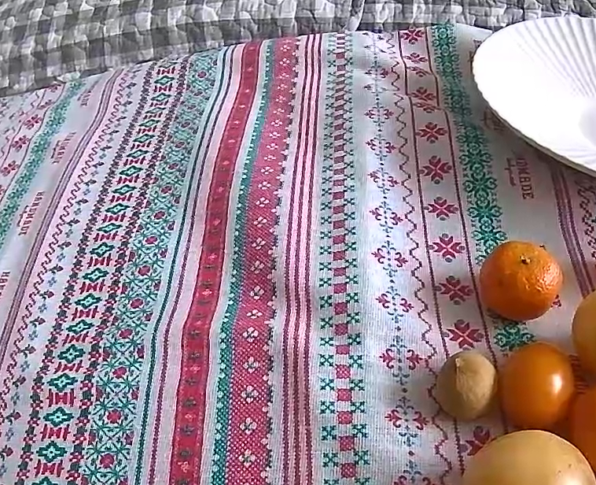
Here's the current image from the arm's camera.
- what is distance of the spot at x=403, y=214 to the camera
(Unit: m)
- 0.312 m.
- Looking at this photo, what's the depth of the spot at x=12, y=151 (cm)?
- 43.0 cm.
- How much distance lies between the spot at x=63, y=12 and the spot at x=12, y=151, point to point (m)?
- 0.152 m.
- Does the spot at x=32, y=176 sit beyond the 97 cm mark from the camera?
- No.
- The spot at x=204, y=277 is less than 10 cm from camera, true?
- No.
